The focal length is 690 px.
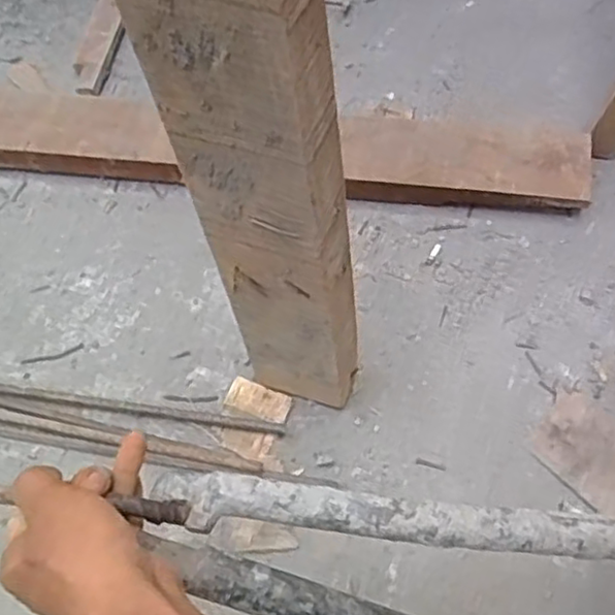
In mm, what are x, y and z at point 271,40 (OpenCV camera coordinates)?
(-19, -147, 376)

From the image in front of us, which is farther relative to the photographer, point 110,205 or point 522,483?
point 110,205

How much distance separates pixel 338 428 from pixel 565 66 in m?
0.65

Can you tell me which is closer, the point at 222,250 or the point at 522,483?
the point at 222,250

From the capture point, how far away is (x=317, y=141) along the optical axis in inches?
17.90

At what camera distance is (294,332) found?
0.67 meters

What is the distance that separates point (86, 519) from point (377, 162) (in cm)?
61.5

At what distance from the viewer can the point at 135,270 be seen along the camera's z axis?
0.92 m

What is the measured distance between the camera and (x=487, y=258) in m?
0.86

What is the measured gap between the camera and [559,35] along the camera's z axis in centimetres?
102.6

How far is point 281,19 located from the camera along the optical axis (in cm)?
36.0

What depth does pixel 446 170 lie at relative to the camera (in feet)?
2.83

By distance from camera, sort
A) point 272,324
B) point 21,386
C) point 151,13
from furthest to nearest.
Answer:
point 21,386 → point 272,324 → point 151,13

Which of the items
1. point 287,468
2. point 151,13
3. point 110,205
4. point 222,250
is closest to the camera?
point 151,13

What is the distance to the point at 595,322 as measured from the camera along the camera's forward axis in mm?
795

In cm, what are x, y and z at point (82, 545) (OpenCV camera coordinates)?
(-11.4, 12.1, 38.1)

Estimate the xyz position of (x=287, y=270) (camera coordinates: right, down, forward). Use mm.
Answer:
(-15, -31, 579)

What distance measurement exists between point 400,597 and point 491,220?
1.526 feet

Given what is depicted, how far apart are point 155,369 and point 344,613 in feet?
1.50

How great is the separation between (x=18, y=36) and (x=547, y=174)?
87.9 cm

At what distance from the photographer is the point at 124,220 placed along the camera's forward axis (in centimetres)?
96.6

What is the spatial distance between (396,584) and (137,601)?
0.39m

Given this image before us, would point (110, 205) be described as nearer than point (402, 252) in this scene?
No
